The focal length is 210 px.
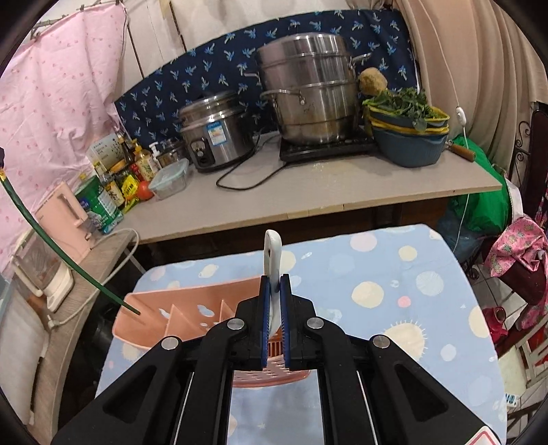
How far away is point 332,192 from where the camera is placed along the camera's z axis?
1.463ft

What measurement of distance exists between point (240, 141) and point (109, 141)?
758 mm

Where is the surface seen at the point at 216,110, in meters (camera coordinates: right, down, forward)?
(-0.189, -0.386, 0.589)

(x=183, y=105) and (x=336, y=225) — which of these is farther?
(x=183, y=105)

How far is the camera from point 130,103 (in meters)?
0.75

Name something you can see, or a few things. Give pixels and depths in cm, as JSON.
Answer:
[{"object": "steel steamer pot", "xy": [308, 92], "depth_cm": 44.3}, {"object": "light blue dotted cloth", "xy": [394, 291], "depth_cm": 26.7}, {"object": "white utensil", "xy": [272, 264], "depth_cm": 11.3}, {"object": "holder", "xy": [161, 322], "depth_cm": 22.1}, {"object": "rice cooker", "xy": [214, 137], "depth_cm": 61.9}, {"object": "grey counter", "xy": [308, 192], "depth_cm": 46.7}]

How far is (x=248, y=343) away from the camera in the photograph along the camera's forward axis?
0.07 metres

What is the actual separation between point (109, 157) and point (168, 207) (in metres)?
0.59

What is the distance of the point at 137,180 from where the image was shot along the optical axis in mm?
767

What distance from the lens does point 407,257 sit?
30.3cm

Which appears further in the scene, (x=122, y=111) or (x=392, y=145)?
(x=122, y=111)

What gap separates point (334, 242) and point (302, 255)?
0.06 metres

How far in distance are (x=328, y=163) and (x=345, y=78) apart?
0.25 metres

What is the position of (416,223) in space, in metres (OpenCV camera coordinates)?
(0.449, -0.021, 0.566)

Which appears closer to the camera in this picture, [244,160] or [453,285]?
[453,285]

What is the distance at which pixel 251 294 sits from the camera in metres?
0.18

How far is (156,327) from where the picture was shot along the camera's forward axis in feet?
0.71

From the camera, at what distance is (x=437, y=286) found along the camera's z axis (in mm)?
244
